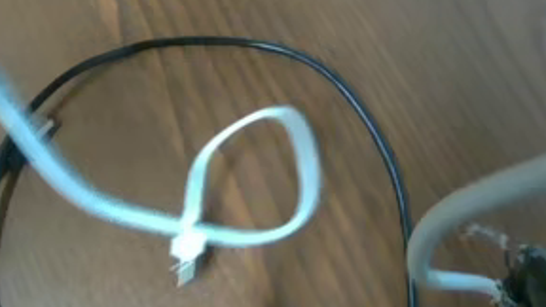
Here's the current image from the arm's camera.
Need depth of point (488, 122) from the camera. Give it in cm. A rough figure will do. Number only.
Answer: 38
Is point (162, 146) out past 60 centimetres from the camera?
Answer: no
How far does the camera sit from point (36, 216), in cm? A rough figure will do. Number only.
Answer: 29
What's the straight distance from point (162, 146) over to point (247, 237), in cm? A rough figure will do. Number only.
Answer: 6
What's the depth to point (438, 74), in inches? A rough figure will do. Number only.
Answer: 15
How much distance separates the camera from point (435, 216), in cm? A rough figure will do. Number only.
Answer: 35
